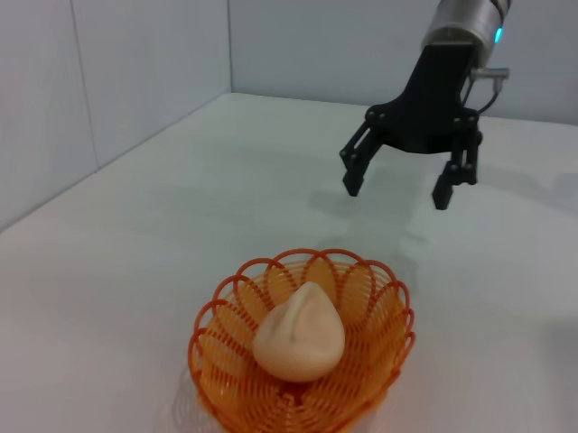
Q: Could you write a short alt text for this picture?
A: A black robot gripper hovers over a white surface near an orange basket holding a pale, pointed object.
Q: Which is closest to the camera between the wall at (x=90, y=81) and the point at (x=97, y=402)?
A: The point at (x=97, y=402).
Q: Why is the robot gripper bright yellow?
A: It isn't yellow; the gripper is black.
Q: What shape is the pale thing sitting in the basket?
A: It is rounded at the bottom and comes to a point at the top, a bit like a teardrop.
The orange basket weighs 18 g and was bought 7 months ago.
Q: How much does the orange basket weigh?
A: 18 g
